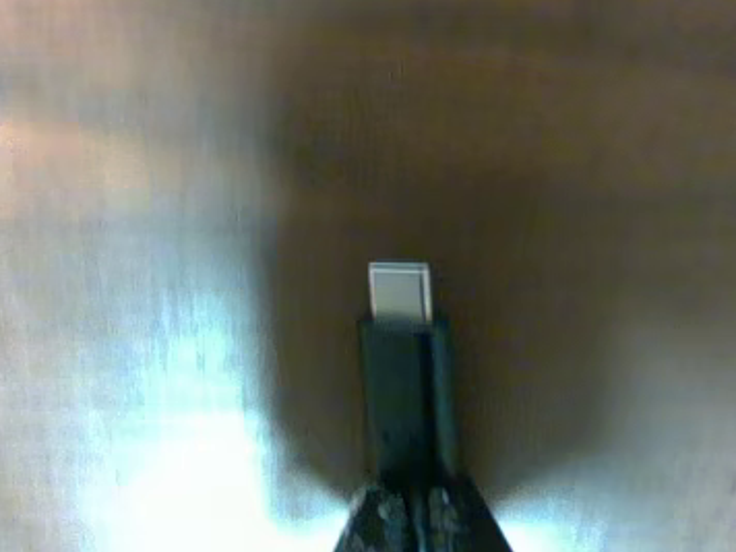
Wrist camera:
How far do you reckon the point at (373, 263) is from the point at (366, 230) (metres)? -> 0.004
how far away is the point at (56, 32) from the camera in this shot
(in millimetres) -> 82
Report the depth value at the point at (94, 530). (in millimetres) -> 101
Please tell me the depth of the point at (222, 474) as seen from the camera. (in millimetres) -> 96
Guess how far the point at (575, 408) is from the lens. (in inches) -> 3.5
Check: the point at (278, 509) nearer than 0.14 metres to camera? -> Yes.
